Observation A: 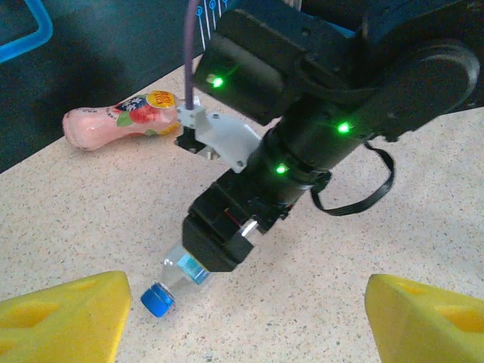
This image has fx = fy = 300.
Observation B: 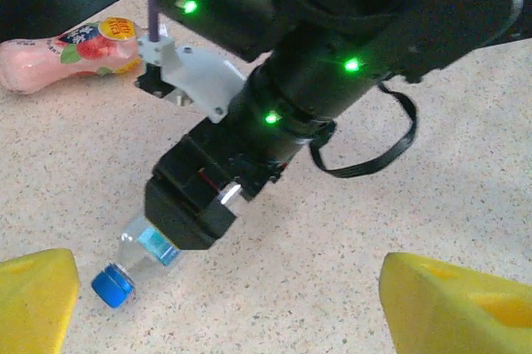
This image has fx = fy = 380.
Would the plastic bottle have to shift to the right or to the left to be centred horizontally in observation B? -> right
